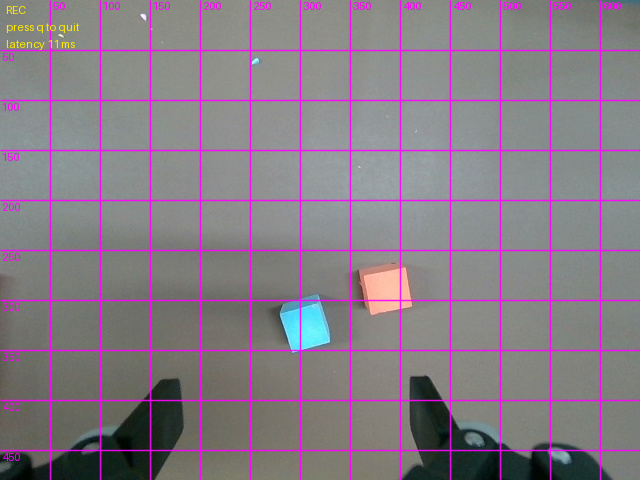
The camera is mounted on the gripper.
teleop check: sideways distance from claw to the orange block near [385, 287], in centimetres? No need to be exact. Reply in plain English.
10 cm right to line up with the orange block near [385, 287].
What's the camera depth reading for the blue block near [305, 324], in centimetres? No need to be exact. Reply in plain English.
It's about 56 cm away.
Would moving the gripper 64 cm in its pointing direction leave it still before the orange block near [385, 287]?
No
